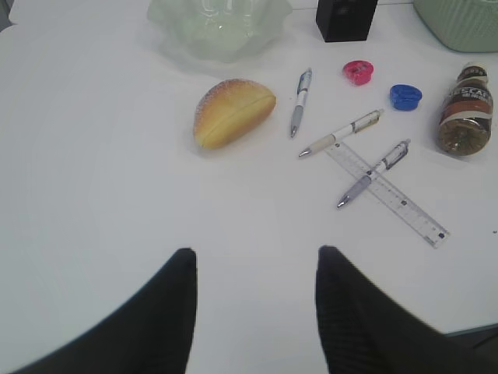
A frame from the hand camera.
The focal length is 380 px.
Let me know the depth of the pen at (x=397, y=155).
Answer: 46.8 cm
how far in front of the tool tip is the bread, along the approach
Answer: 34.0 cm
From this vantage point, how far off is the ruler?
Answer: 41.2 cm
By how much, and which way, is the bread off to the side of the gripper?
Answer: 2.0 cm left
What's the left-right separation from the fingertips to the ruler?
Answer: 18.5 cm right
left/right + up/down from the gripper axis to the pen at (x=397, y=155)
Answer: 17.5 cm right, then 7.4 cm down
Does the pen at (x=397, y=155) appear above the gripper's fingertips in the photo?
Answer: yes
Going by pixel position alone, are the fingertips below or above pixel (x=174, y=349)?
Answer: above
